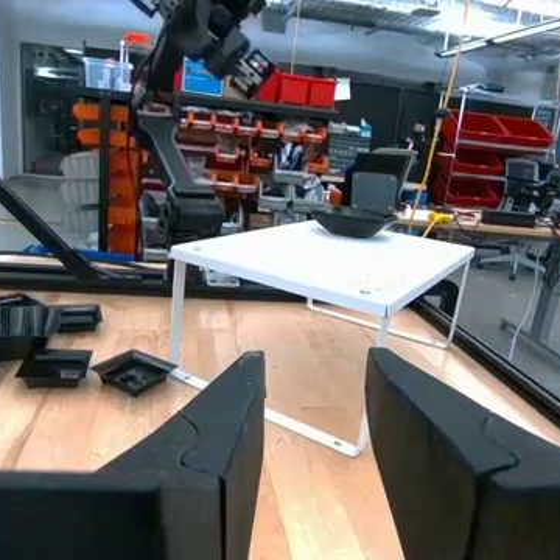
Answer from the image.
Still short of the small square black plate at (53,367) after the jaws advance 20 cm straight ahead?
Yes.

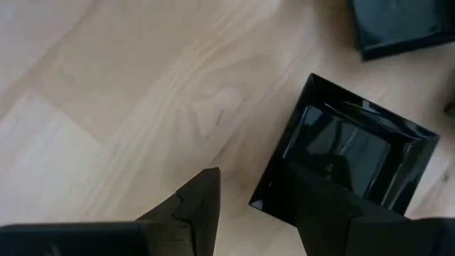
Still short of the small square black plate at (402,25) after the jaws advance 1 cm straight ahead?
Yes.

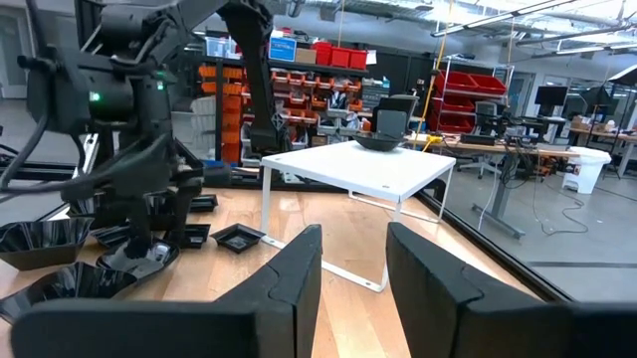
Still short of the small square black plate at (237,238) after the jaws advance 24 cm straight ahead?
Yes.

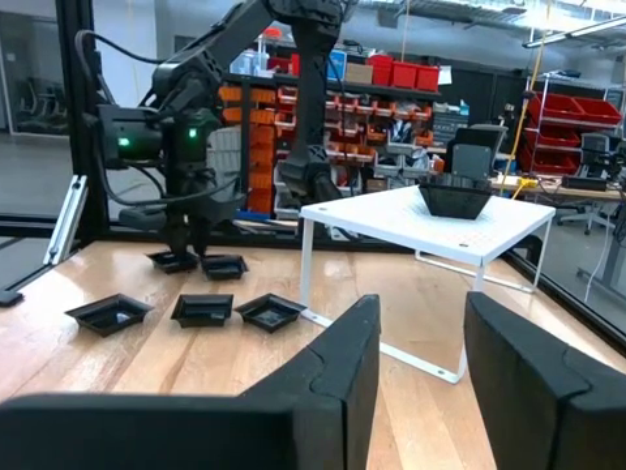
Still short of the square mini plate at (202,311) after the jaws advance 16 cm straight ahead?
Yes.

